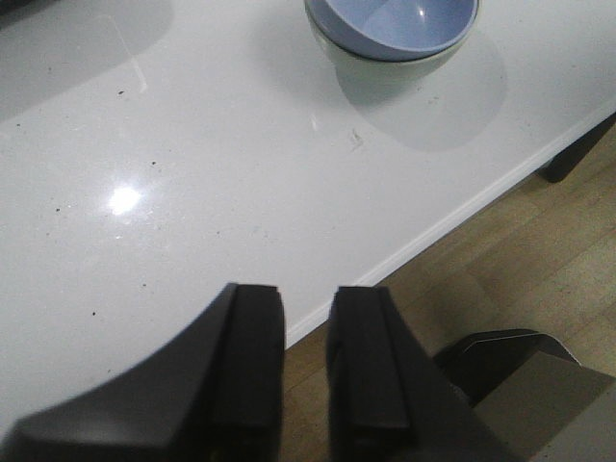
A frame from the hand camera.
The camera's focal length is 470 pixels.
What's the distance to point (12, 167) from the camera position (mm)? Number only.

374

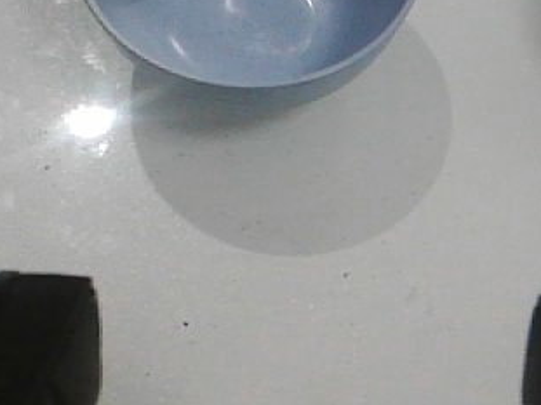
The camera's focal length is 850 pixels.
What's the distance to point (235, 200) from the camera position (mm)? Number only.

343

